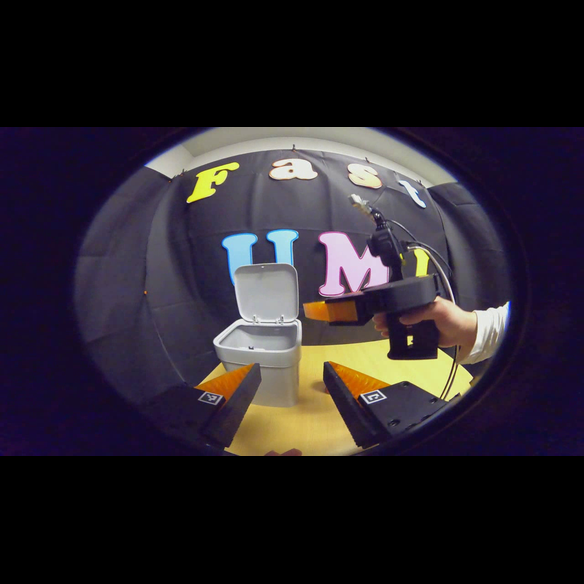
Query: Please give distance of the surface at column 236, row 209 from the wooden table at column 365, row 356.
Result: 39.4 inches
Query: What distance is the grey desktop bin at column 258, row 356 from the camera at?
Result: 10.8 inches
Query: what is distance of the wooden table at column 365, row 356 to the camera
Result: 23.5 inches
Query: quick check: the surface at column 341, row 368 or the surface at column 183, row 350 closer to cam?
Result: The surface at column 341, row 368
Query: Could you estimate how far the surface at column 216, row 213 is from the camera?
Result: 20.8 inches
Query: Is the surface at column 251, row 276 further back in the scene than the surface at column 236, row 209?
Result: Nope
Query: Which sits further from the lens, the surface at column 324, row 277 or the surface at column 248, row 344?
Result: The surface at column 324, row 277
